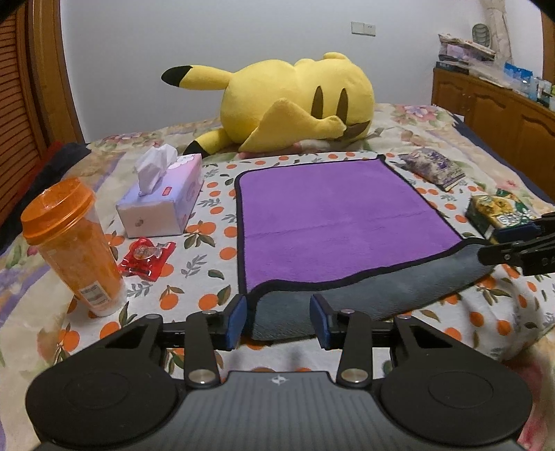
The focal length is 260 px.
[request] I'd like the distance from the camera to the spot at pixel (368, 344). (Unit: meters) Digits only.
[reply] 0.075
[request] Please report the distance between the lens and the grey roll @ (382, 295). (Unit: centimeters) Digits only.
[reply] 22.2
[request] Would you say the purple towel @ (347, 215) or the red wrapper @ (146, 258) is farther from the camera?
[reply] purple towel
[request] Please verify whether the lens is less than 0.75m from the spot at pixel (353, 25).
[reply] no
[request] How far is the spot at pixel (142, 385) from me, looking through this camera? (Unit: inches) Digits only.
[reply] 2.0
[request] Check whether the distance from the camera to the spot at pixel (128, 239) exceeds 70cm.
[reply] no
